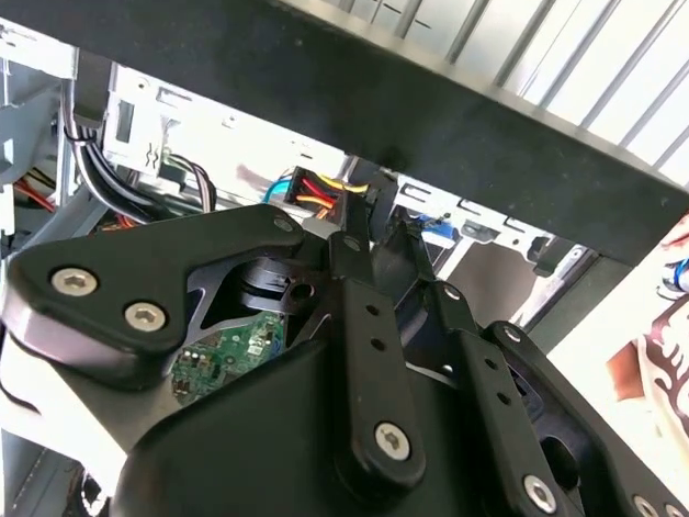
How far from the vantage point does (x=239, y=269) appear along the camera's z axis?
104 millimetres

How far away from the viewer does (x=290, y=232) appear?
0.115 meters

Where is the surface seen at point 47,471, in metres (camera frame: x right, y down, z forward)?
(-0.260, 0.186, 0.376)

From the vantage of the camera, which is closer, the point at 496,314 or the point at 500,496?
the point at 500,496

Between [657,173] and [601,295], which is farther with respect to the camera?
[601,295]

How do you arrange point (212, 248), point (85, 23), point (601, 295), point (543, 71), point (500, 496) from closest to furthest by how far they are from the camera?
point (500, 496)
point (212, 248)
point (85, 23)
point (601, 295)
point (543, 71)

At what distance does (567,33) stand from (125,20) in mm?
283

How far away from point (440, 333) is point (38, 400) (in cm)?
8.4

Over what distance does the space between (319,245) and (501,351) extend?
5.7 centimetres

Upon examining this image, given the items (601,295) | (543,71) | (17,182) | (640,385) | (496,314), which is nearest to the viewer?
(601,295)

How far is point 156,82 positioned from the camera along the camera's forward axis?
0.138 metres

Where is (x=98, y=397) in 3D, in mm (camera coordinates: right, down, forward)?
(-37, 21, 65)

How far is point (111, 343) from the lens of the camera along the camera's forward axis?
6.3 centimetres

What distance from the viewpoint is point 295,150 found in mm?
155

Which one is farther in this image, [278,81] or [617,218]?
[617,218]

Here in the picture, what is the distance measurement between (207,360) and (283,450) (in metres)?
0.408

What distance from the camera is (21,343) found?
67 millimetres

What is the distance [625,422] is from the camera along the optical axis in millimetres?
654

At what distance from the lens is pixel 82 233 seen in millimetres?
265

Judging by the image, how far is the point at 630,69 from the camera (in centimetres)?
30.5

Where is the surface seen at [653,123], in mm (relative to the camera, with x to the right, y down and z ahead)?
(237, -104, 329)

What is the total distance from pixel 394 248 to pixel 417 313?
0.034m

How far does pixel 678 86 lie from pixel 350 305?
14.11 inches
